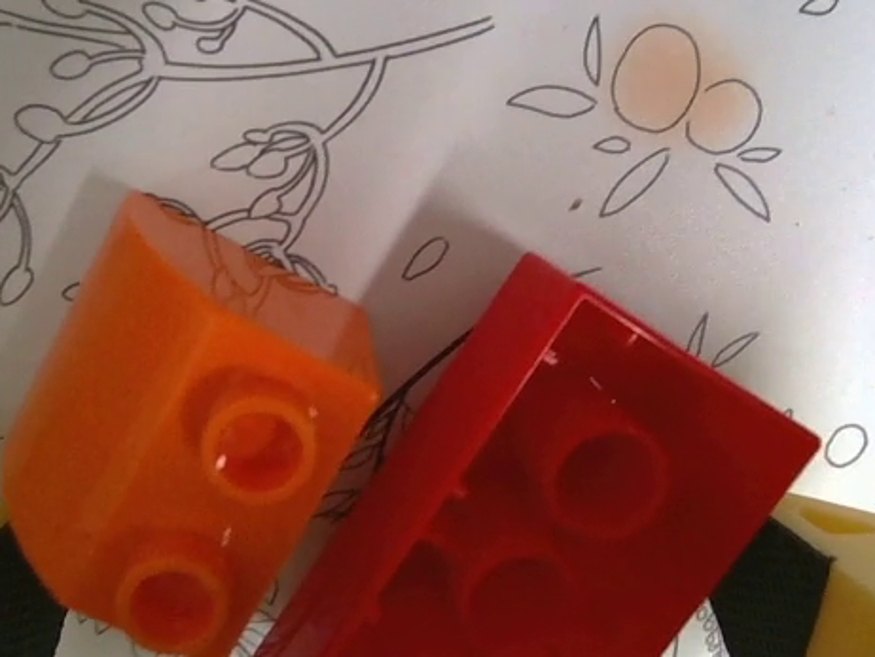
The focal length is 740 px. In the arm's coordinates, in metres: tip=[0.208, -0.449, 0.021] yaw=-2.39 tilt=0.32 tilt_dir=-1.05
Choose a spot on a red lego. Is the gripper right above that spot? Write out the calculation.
Red lego: pixel (580, 478)
Going straight down, the gripper lands at: (388, 526)
Error right in the picture ~ 0.019 m
Error up in the picture ~ 0.013 m
Picture right, in the arm's axes = (cos(yaw), sin(yaw)) = (cos(-2.39), sin(-2.39)) = (-0.731, -0.683)
Picture up, in the arm's axes = (-sin(yaw), cos(yaw)) = (0.683, -0.731)
Move = error right * picture right + error up * picture up = 0.019 * (-0.731, -0.683) + 0.013 * (0.683, -0.731) = (-0.005, -0.022) m
Goal = tip + move = (0.208, -0.449) + (-0.005, -0.022) = (0.203, -0.471) m
Length of the move = sqrt((-0.005)**2 + (-0.022)**2) = 0.023 m
Lined up (within 0.02 m)? 0.023 >= 0.02, so no
